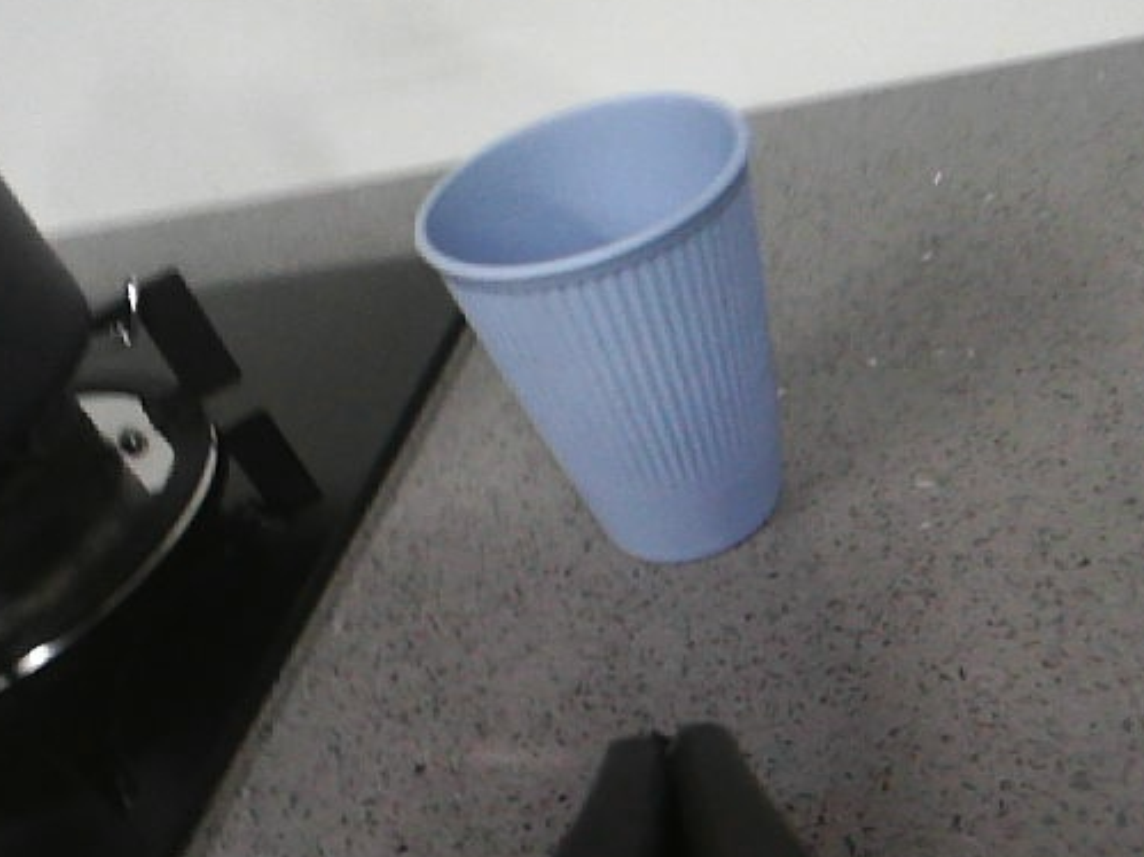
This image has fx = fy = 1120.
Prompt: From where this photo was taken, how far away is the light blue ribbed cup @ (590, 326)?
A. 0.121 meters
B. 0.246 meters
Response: B

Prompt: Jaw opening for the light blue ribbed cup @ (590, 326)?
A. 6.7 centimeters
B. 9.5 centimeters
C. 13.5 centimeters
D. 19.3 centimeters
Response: A

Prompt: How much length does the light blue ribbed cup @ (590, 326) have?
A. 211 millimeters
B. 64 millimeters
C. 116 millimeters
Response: C

